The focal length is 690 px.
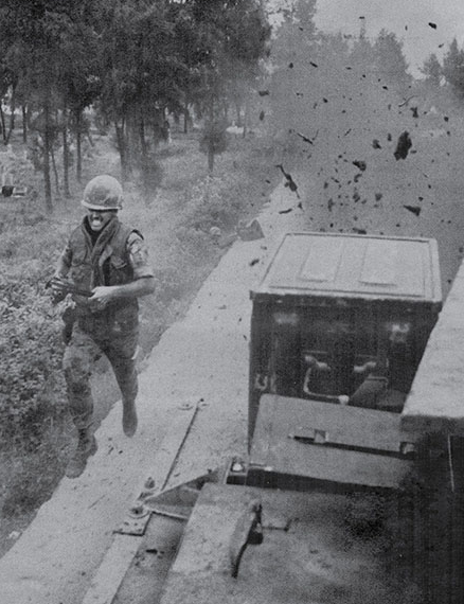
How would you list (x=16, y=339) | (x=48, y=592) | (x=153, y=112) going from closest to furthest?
(x=48, y=592)
(x=16, y=339)
(x=153, y=112)

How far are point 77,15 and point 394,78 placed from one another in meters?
22.0

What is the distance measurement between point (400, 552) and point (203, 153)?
25017 mm

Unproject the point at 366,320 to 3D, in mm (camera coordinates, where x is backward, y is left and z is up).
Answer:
(-5260, -1026, -142)

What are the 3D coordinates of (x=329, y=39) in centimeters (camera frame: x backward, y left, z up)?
(-3007, -430, 1151)

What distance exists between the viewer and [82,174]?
23.8 m

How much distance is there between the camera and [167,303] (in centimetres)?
1059

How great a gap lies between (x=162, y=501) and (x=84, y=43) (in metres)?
12.5

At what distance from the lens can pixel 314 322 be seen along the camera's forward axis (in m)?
5.36

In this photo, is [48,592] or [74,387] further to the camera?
[74,387]

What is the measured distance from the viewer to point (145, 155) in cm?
1701

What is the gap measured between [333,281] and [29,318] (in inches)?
138

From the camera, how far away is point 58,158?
26.5 metres

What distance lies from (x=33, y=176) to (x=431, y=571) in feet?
70.5

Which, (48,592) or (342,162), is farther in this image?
(342,162)

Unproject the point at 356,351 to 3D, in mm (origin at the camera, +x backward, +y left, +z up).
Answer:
(-5348, -968, -383)

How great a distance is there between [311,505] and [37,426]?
12.4ft

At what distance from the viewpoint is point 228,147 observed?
2872 centimetres

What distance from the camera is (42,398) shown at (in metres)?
6.38

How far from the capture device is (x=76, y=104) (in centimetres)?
1756

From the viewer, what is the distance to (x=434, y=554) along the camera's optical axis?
2468mm

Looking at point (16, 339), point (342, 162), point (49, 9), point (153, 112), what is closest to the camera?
point (16, 339)

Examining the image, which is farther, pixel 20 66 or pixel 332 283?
pixel 20 66
